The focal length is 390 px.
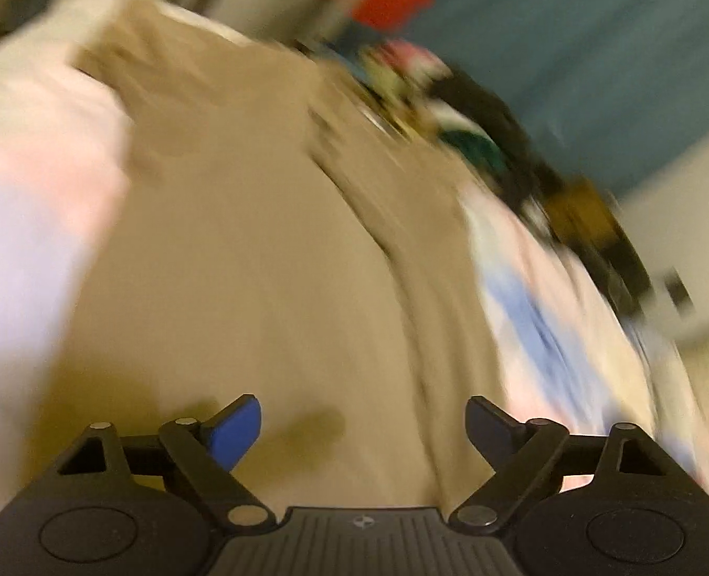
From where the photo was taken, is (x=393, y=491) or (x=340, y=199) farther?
(x=340, y=199)

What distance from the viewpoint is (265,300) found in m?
0.257

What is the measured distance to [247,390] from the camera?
0.215m

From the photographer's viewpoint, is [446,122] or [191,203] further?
[446,122]

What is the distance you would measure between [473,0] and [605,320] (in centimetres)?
121.7

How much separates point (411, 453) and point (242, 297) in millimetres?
162

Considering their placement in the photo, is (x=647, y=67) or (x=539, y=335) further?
(x=647, y=67)

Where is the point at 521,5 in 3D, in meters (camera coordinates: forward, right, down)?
(1.094, 0.630, -1.090)

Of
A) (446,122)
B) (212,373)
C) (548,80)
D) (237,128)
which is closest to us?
(212,373)

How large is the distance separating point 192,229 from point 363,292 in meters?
0.146

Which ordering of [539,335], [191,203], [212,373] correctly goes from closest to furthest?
1. [212,373]
2. [191,203]
3. [539,335]

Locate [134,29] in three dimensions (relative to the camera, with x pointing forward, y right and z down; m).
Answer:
(0.282, -0.225, -0.264)

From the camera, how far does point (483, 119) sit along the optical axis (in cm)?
110.4

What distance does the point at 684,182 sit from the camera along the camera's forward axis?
138.3 cm

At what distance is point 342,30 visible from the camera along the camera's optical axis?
3.900 ft

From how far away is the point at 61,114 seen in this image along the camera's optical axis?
213mm

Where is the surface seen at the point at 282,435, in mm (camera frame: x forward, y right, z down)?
(213, -42, 86)

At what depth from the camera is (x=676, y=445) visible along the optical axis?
71.2cm

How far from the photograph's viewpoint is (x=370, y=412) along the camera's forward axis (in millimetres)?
262

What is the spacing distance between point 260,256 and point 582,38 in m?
1.651

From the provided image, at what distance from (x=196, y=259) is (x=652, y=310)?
188.2cm

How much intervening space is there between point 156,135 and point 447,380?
1.052 feet

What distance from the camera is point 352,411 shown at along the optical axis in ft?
0.831
